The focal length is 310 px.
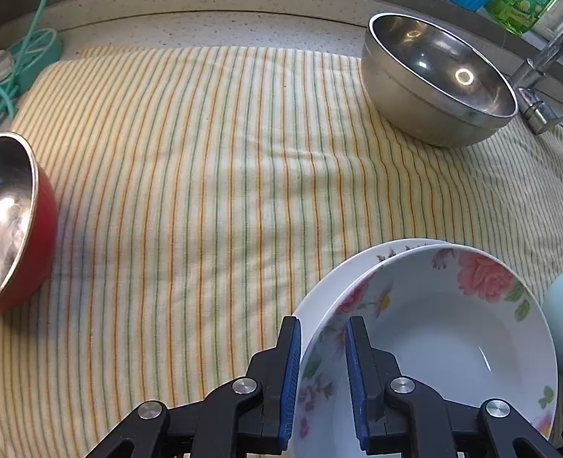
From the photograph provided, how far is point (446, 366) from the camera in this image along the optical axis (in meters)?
0.147

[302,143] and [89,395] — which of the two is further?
[302,143]

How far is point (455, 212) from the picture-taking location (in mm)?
221

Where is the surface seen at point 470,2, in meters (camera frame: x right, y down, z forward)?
(0.267, -0.352, 0.314)

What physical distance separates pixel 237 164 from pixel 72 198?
0.405 ft

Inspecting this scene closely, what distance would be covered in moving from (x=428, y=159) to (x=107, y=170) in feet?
0.835

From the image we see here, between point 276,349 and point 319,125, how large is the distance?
18.9 cm

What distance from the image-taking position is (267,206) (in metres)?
0.202

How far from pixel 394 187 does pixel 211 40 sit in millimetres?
276

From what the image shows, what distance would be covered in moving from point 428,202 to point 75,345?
0.879ft

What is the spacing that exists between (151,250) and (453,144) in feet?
0.771

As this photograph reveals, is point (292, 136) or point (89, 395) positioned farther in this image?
point (292, 136)

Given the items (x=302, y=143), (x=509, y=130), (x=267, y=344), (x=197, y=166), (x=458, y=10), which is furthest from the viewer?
(x=458, y=10)

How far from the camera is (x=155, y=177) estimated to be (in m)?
0.201

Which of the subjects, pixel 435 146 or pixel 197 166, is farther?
pixel 435 146

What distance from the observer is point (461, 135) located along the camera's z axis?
0.200 metres

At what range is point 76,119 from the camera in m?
0.212

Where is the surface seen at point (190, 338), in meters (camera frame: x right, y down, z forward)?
(-0.054, 0.062, 0.168)

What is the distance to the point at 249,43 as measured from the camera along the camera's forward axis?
324mm

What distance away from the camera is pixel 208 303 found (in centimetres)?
17.7

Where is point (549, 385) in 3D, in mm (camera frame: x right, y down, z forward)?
(170, 101, 127)

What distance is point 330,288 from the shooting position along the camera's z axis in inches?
5.65

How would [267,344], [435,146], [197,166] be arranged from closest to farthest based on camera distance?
[267,344] → [197,166] → [435,146]
